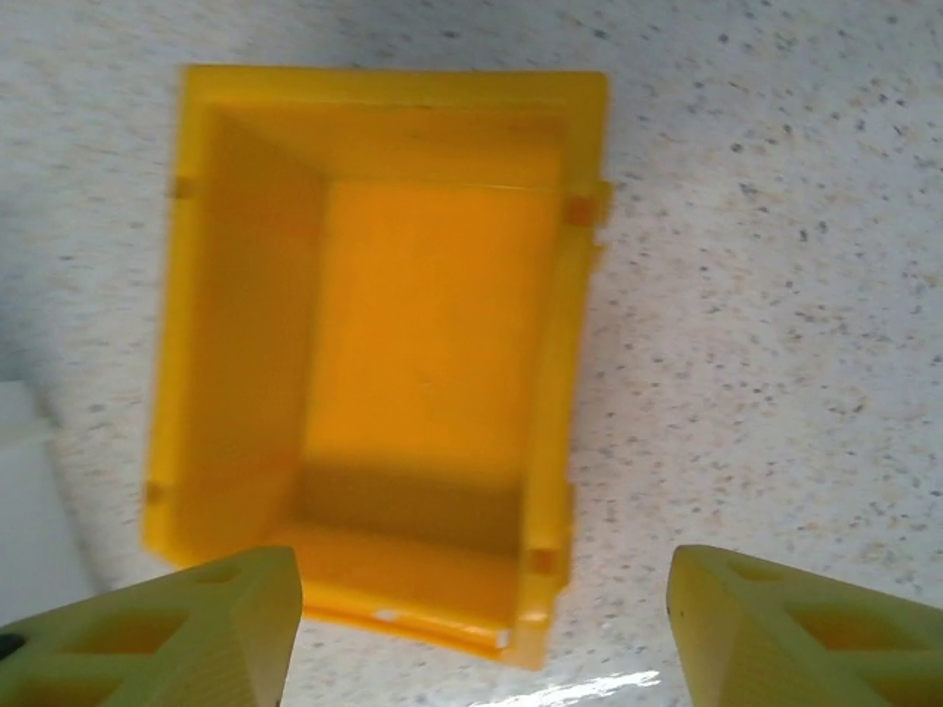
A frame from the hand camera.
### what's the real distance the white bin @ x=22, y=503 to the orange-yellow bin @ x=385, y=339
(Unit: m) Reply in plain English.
The vector from the white bin @ x=22, y=503 to the orange-yellow bin @ x=385, y=339 has a length of 0.195 meters.

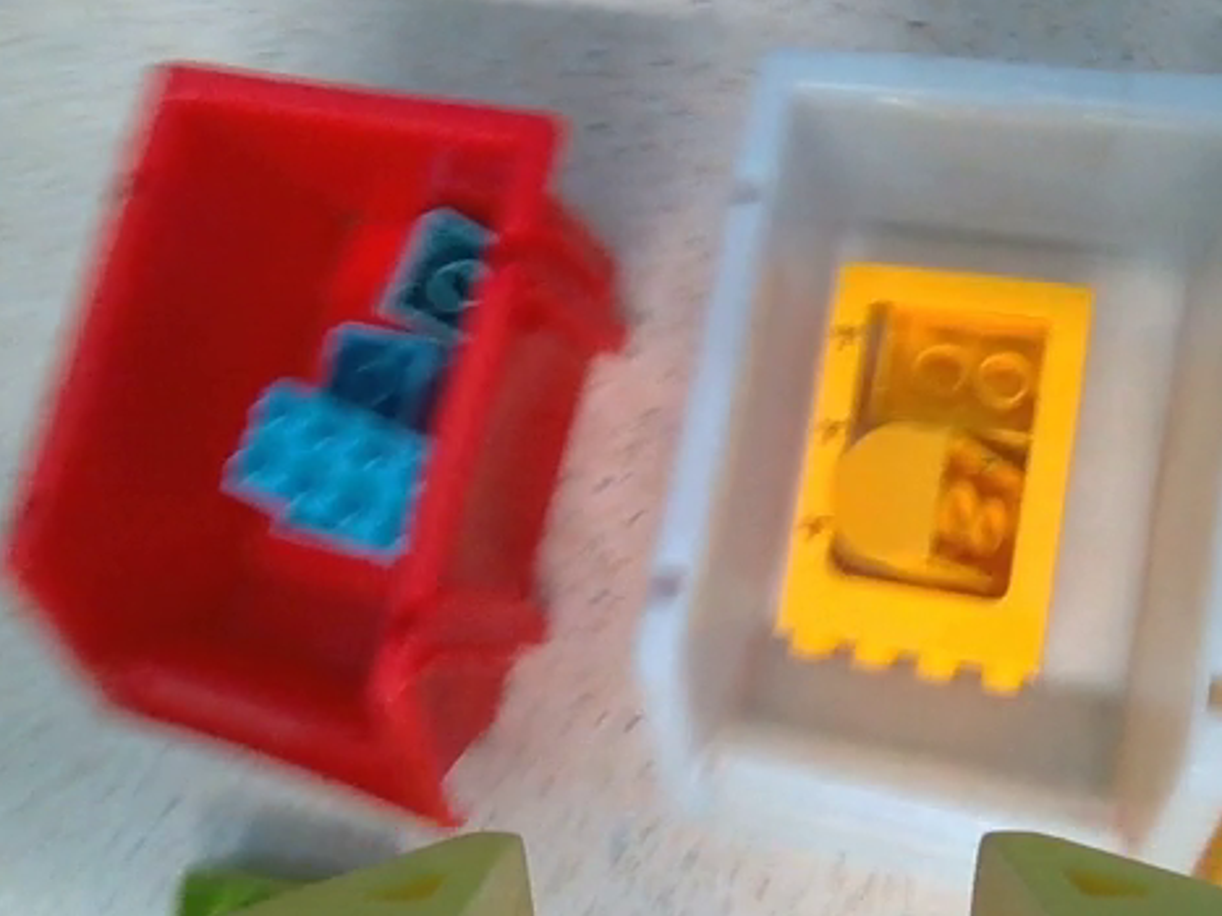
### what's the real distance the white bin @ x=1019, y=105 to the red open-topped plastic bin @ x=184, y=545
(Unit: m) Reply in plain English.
The vector from the white bin @ x=1019, y=105 to the red open-topped plastic bin @ x=184, y=545 has a length of 0.259 meters.

